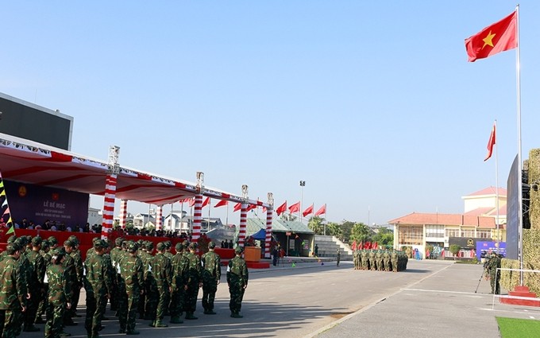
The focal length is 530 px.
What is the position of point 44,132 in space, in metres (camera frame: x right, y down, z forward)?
(-16.05, -2.60, 37.44)

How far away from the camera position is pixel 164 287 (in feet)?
35.8

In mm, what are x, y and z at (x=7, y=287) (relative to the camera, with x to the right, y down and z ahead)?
(-4056, 1829, 8117)

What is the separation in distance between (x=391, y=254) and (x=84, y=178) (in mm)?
23199

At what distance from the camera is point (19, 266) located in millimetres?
8336

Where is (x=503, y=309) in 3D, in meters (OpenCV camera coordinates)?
(7.23, 4.34, 16.23)

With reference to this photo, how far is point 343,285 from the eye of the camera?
2420cm

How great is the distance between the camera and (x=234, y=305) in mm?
12461

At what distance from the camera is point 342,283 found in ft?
82.5

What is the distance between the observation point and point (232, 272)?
12602 millimetres

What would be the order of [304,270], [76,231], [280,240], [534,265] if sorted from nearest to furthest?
[534,265], [76,231], [304,270], [280,240]

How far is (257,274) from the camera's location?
28.9 meters

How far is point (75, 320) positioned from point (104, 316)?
2.15 ft

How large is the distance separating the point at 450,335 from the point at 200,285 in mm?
5643

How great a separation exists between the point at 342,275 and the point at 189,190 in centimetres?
1077

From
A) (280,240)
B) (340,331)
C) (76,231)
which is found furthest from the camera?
(280,240)

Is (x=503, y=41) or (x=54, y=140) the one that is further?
(x=54, y=140)

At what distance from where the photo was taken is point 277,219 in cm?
5628

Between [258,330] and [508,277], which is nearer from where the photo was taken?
[258,330]

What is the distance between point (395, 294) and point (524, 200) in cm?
813

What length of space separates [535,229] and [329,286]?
851 cm

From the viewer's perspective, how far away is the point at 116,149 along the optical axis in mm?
24859

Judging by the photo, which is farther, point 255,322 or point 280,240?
point 280,240
